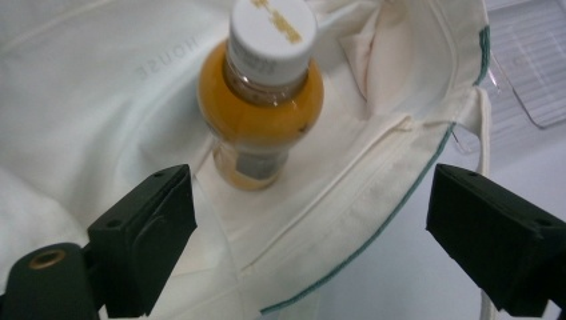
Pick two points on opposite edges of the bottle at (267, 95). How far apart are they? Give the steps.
Real span: about 5.7 cm
Edges: (198, 95), (322, 95)
Span in the image = 322 - 198 = 124 px
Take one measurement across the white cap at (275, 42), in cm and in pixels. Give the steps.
Real span: about 2.8 cm
Edges: (228, 42), (313, 42)
Span in the image = 313 - 228 = 85 px
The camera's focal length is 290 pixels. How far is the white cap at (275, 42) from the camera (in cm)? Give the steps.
Depth = focal length * real span / span in the image = 290 * 2.8 / 85 = 9.6 cm
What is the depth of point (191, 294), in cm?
20.9
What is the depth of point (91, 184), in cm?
18.6
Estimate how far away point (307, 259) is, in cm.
15.7
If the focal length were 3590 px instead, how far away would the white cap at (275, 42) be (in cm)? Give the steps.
Depth = focal length * real span / span in the image = 3590 * 2.8 / 85 = 118.3 cm
